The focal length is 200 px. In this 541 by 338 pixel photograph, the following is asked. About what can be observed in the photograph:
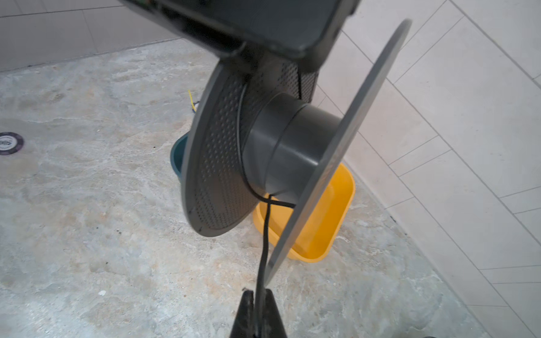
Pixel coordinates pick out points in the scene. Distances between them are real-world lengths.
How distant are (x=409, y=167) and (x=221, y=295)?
50.3cm

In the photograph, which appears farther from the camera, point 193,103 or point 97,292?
point 193,103

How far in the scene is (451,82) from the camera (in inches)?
16.26

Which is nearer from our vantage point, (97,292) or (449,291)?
(97,292)

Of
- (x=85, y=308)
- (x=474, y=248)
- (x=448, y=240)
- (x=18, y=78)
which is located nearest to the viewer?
(x=85, y=308)

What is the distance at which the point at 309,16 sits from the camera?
52mm

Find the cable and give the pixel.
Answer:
(266, 233)

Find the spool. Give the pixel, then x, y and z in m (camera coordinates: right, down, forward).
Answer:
(280, 140), at (0.006, -0.017, 0.140)

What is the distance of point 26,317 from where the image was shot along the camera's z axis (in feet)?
0.769

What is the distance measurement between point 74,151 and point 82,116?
0.073 meters

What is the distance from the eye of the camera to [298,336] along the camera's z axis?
352mm

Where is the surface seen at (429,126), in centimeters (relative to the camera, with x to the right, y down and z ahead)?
(33.2, -8.1, 46.3)

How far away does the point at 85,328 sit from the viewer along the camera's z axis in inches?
9.91

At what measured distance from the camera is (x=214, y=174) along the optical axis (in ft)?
0.425

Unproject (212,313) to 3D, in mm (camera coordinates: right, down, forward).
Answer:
(-96, 224, 317)

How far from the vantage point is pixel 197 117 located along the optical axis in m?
0.103

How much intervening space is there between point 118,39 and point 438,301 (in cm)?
100.6

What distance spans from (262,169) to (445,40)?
1.473ft

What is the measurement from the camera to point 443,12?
0.386 metres
